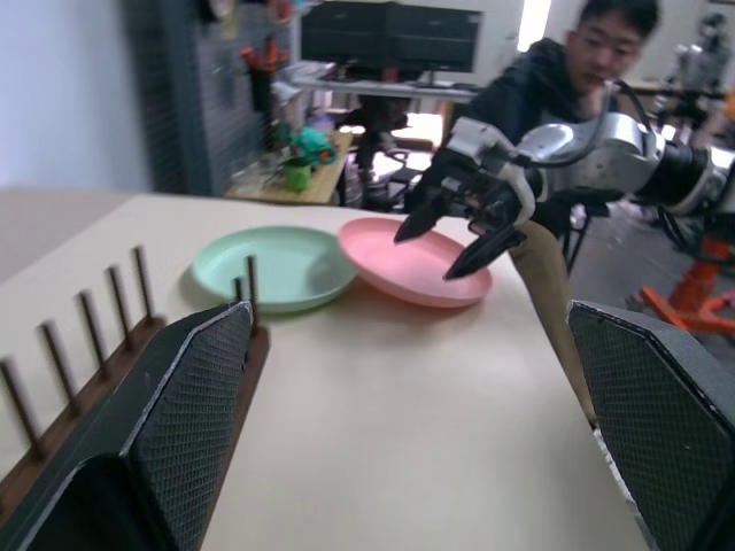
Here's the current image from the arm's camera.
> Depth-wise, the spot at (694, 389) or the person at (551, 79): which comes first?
I'd say the spot at (694, 389).
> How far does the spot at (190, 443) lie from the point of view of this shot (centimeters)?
Estimated at 7 cm.
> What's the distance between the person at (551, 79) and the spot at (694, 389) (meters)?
Around 1.00 m.
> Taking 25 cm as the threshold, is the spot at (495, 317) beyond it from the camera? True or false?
True
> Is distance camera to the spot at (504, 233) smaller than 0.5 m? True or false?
True
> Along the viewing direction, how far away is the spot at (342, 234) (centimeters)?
It's 53 cm away.
